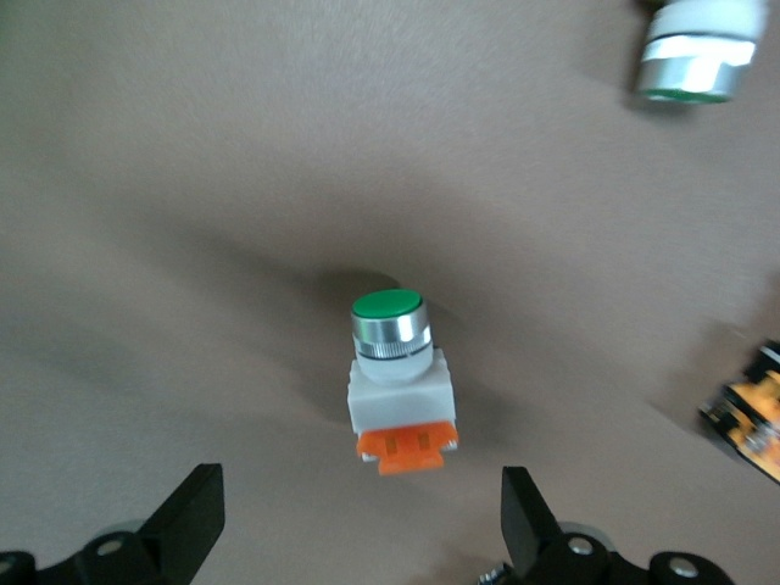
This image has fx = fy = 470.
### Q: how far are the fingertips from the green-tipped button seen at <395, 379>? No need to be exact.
0.04 meters.

